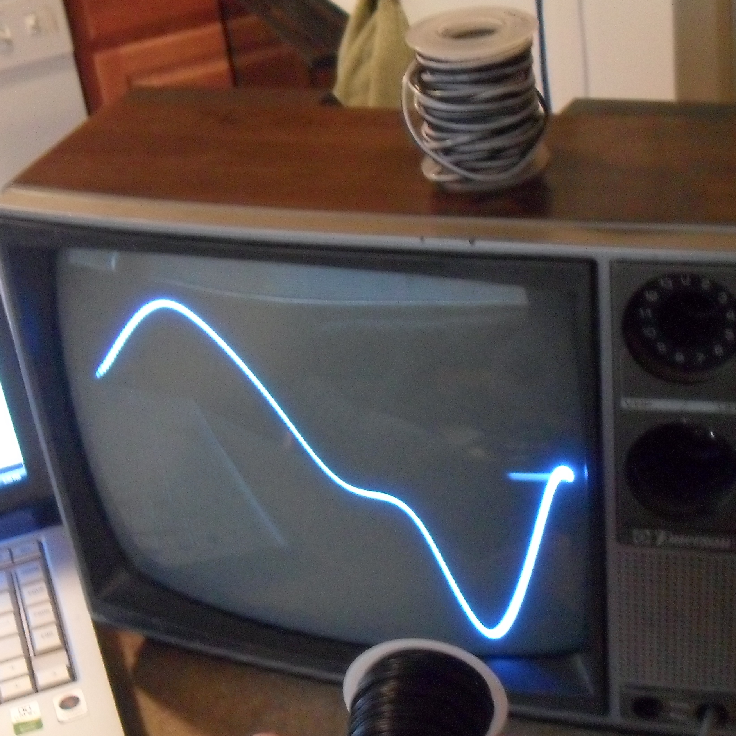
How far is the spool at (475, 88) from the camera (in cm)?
66.8
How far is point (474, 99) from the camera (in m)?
0.637
